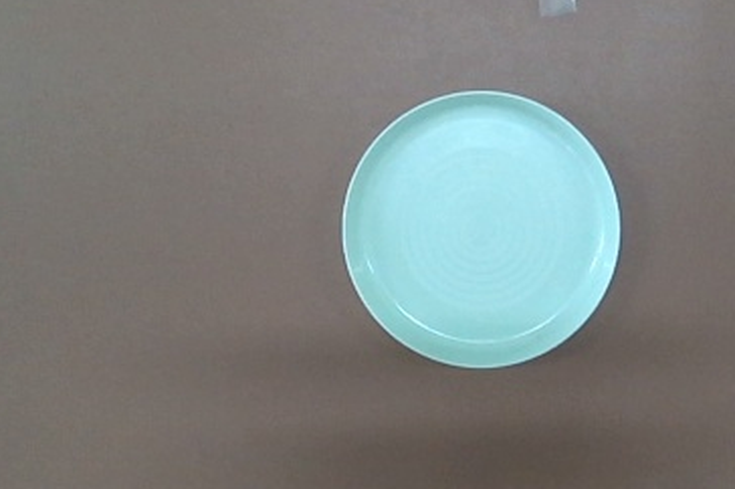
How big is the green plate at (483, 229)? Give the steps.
Actual size ≈ 18.7 cm
Edges: (342, 230), (620, 230)
Apparent size = 620 − 342 = 278 px
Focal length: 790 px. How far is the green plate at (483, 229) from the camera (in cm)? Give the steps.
Distance = focal length × actual size / apparent size = 790 × 18.7 / 278 = 53.1 cm
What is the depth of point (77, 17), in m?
0.53
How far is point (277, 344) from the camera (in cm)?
55.6
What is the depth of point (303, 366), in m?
0.56
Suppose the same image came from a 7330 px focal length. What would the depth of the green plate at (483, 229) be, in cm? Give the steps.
Distance = focal length × actual size / apparent size = 7330 × 18.7 / 278 = 493.1 cm
